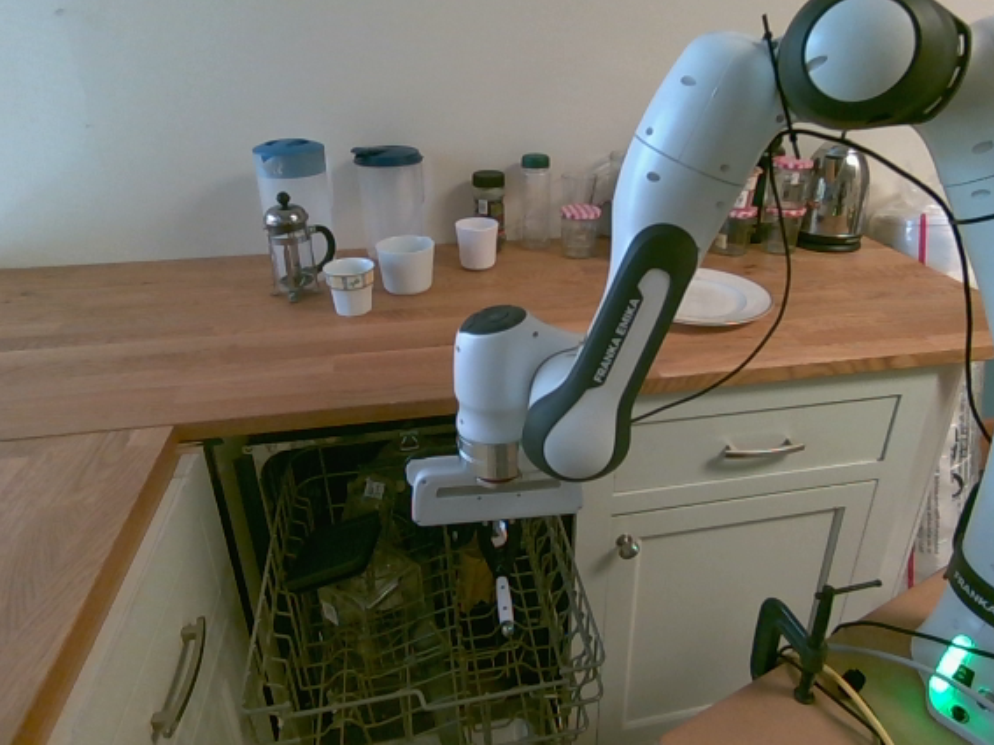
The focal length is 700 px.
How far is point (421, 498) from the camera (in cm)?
79.1
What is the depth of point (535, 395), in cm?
67.7
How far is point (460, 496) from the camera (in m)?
0.796
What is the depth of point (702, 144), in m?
0.581
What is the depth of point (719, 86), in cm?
56.8
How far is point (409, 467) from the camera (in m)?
0.789
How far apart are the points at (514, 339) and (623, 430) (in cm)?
14.3
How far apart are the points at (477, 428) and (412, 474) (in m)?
0.106
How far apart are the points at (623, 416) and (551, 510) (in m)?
0.235
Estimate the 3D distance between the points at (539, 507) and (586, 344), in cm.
27.7
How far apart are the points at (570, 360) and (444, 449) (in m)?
0.188
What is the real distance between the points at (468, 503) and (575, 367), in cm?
26.4
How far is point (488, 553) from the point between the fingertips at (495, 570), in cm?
4.1
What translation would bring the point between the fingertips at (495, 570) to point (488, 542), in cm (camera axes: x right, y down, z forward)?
-0.7, -4.5, -3.4
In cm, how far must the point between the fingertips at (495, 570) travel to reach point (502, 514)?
10.3
